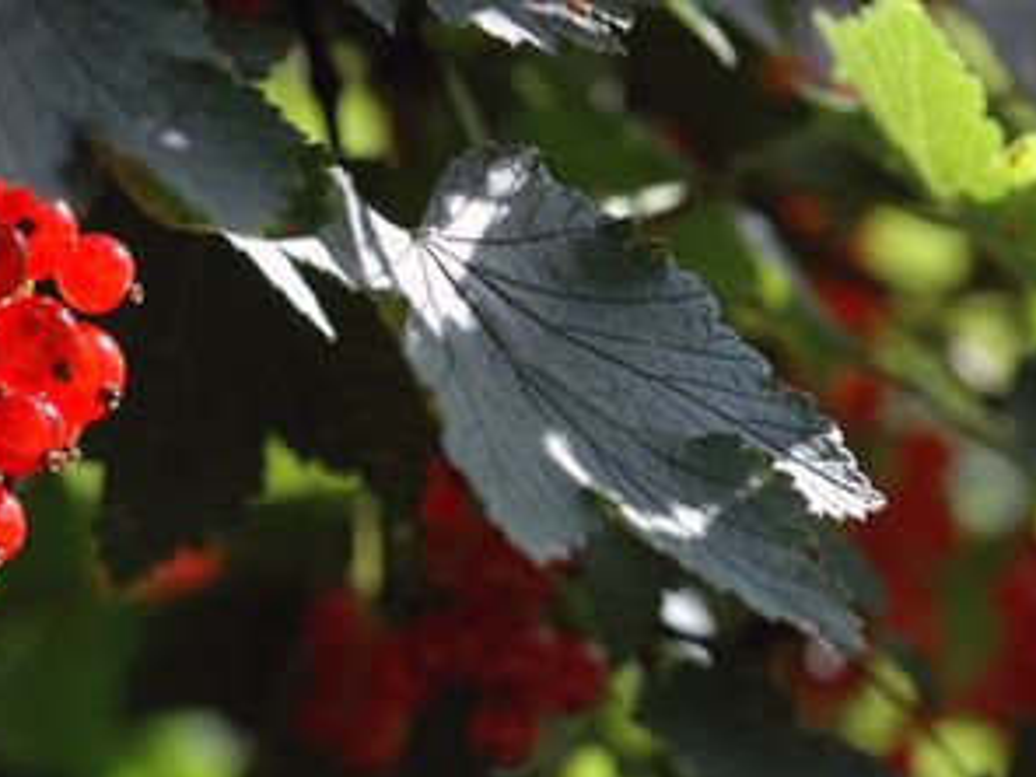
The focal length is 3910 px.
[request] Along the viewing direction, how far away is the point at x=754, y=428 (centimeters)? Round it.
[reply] About 43 centimeters
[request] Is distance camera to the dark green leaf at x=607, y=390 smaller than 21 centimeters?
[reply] No
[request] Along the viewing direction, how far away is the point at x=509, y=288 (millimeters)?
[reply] About 437 millimeters
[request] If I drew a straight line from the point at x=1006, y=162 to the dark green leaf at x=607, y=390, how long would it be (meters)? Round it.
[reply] About 0.09 meters
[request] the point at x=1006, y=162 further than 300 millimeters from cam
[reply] Yes
